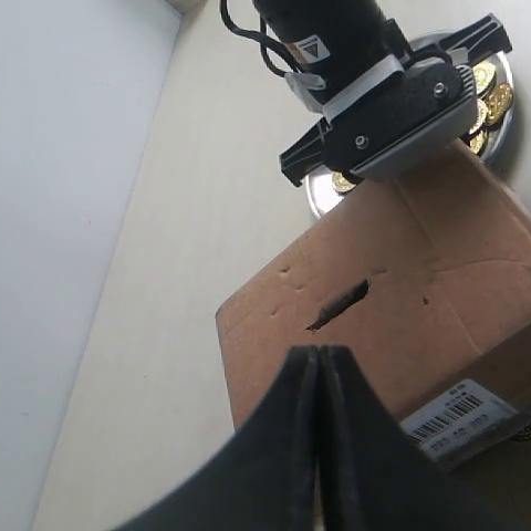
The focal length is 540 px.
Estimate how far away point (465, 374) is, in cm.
24.0
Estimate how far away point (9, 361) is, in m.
0.62
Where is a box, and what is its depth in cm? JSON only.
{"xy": [455, 295], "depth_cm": 25.4}
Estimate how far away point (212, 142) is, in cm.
68.0
